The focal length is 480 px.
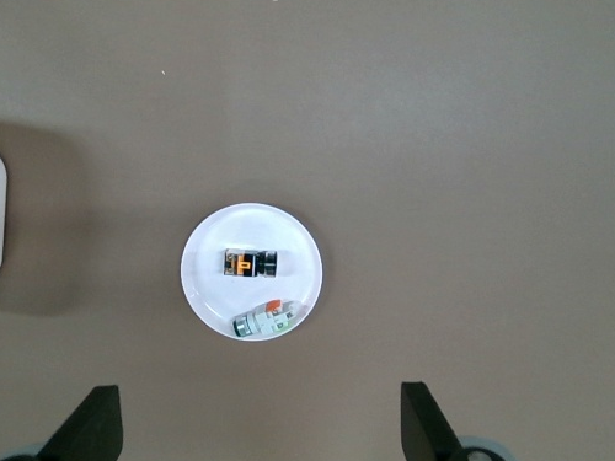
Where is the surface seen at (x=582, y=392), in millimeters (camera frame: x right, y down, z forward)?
(377, 223, 665)

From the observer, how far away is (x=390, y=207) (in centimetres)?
62.4

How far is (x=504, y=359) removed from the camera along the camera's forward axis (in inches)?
25.88

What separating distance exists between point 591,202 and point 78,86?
680 mm

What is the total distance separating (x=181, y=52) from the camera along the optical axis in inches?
23.28

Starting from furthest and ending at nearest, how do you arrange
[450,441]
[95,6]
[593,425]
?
[593,425] → [95,6] → [450,441]

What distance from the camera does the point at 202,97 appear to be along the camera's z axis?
601 mm

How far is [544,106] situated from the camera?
0.603 metres

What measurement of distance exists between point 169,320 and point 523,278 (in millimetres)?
479

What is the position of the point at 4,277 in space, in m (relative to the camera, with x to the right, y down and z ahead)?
(-0.417, 0.064, 0.638)

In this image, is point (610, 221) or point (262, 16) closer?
point (262, 16)

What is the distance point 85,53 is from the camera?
1.939ft

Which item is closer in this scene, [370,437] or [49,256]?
[49,256]

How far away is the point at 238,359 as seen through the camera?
2.159ft

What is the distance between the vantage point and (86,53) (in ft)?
1.939

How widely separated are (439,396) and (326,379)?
158mm

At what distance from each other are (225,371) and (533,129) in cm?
51.8

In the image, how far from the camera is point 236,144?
0.611 m

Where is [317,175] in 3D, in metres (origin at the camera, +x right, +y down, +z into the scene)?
(0.013, -0.072, 0.617)

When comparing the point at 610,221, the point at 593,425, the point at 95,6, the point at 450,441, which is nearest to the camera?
the point at 450,441

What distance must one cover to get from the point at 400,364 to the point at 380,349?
0.113 ft

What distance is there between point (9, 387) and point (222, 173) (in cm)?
43.6

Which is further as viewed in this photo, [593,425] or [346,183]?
[593,425]
